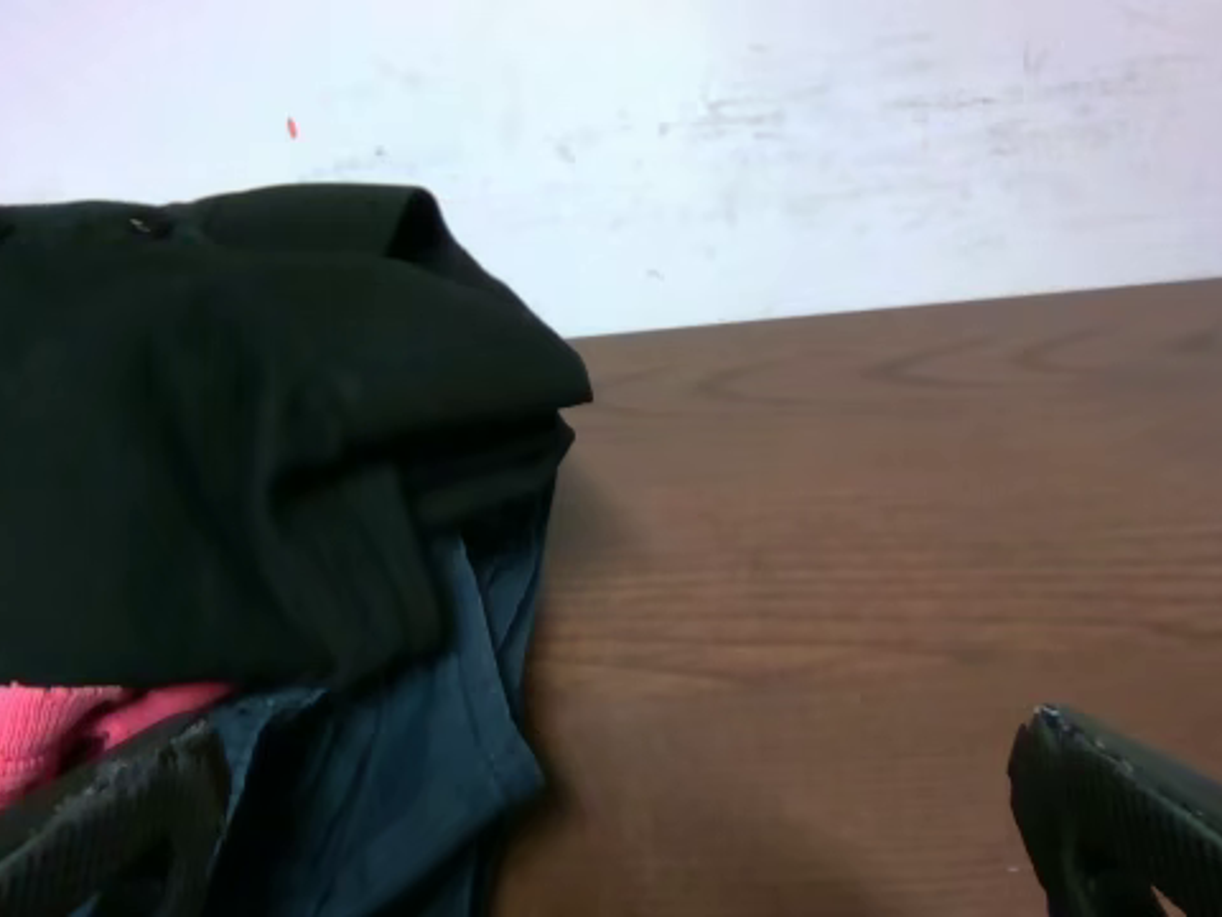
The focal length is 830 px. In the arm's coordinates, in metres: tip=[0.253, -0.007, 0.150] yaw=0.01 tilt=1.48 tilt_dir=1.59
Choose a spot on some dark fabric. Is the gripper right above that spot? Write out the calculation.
Dark fabric: pixel (133, 390)
Spot straight below the gripper: below the image
Offset right in the image ≈ -0.120 m
Offset up in the image ≈ 0.115 m
Image right, in the arm's axes = (cos(yaw), sin(yaw)) = (cos(0.01), sin(0.01)) = (1.000, 0.010)
Image up, in the arm's axes = (-sin(yaw), cos(yaw)) = (-0.010, 1.000)
Move = offset right × image right + offset up × image up = -0.120 × (1.000, 0.010) + 0.115 × (-0.010, 1.000) = (-0.121, 0.114) m
Goal = tip + move = (0.253, -0.007) + (-0.121, 0.114) = (0.132, 0.107) m
Length of the move = √((-0.121)² + 0.114²) = 0.166 m
Lined up (within 0.02 m)? 0.166 ≥ 0.02, so no
